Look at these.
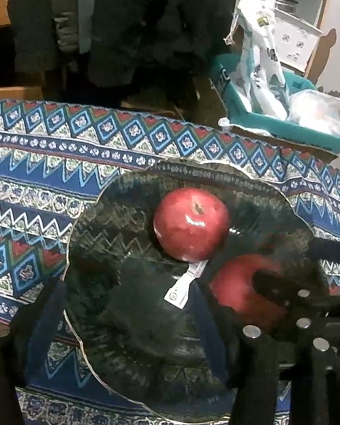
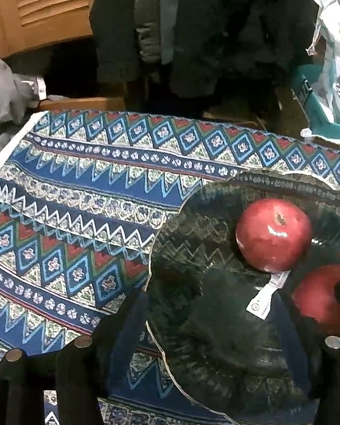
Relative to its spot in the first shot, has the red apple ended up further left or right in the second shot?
right
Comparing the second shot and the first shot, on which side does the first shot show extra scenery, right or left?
right
